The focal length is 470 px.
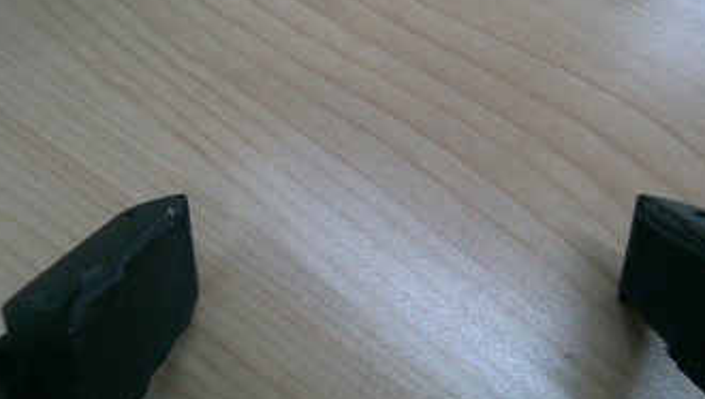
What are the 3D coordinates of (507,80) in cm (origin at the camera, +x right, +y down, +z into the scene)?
(4.2, -3.2, 12.3)

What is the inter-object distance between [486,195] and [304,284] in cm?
4.7

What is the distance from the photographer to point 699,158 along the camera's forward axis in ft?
0.36

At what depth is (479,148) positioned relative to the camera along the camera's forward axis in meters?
0.11

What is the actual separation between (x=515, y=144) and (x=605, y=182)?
2.3 centimetres

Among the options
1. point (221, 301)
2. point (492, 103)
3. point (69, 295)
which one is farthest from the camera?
point (492, 103)

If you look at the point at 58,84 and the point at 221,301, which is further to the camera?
the point at 58,84

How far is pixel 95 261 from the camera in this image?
63 millimetres

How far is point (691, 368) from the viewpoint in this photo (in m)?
0.07

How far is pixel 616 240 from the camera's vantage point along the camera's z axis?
0.337 ft

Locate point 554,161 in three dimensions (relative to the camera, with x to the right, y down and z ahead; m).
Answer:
(0.050, -0.009, 0.112)

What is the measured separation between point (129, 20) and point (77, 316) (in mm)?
110

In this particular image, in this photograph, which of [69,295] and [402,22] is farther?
[402,22]

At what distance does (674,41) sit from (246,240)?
0.424ft

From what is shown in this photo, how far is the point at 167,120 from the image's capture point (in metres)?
0.12

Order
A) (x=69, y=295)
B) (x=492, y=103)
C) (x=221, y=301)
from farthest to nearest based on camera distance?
(x=492, y=103) > (x=221, y=301) > (x=69, y=295)

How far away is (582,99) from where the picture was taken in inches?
4.71

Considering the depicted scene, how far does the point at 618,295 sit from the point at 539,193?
2.8cm

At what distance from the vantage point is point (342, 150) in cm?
11.5

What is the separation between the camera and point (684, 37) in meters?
0.13

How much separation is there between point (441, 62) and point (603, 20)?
0.05 meters

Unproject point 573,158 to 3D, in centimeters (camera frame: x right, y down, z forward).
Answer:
(5.4, -1.0, 11.2)

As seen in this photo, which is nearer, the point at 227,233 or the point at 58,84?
the point at 227,233
